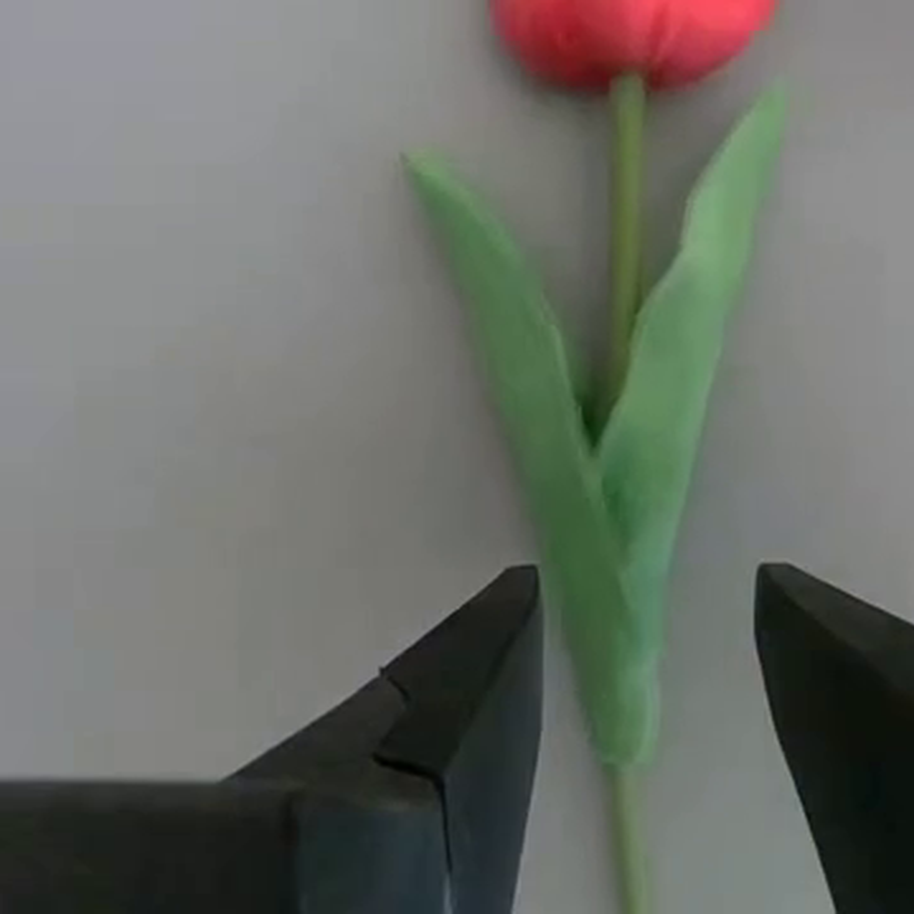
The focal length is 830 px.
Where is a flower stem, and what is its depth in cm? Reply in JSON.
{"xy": [630, 85], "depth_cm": 11.6}
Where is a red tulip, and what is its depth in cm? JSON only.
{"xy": [580, 39], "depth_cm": 11.0}
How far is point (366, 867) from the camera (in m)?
0.045
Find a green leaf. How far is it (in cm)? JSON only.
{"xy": [519, 338], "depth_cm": 12.3}
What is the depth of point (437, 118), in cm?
12.2
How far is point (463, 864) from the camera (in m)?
0.065
